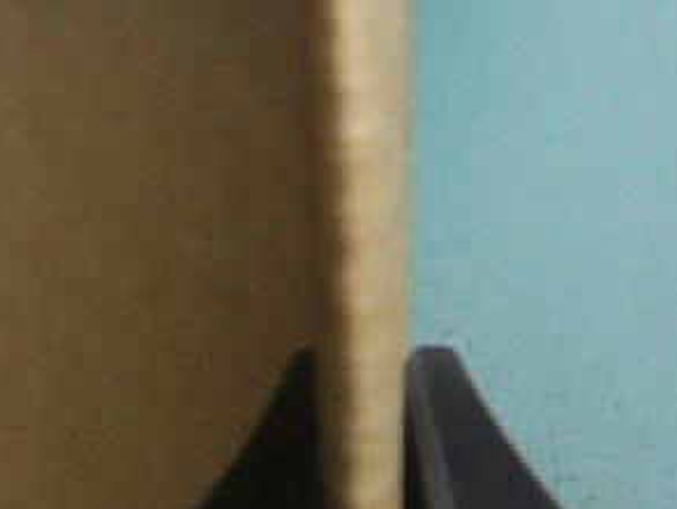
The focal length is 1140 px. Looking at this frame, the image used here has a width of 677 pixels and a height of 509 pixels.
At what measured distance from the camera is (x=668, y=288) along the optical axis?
0.46m

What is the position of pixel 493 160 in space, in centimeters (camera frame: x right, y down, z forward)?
(6.5, -3.9, 47.8)

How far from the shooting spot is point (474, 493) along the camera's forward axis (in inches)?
3.58

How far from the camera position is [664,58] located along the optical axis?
19.64 inches

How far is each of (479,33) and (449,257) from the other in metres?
0.11

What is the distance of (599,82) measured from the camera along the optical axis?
0.49 metres

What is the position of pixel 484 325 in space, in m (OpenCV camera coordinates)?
(0.057, 0.027, 0.448)

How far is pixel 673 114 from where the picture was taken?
0.49 metres

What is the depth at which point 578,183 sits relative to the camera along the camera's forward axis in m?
0.47

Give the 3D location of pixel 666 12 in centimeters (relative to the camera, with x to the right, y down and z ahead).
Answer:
(14.9, -10.9, 50.8)

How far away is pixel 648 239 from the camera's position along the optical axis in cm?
46.3

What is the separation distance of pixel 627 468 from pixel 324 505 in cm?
35.7

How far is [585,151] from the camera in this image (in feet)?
1.57

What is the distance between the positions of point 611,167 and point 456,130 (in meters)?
0.07

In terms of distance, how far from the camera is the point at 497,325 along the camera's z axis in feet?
1.47
